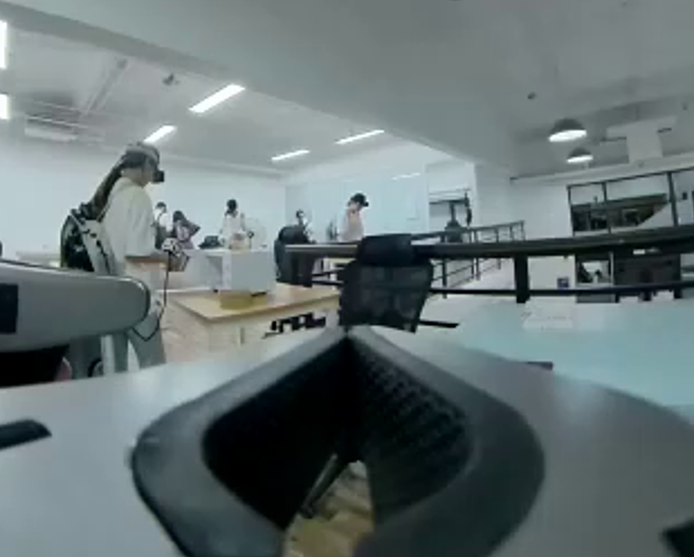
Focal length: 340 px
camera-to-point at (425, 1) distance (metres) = 2.63
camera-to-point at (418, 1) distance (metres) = 2.63
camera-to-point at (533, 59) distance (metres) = 3.62
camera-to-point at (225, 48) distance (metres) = 1.72
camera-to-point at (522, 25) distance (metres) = 2.93
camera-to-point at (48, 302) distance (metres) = 0.11
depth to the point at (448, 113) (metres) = 4.06
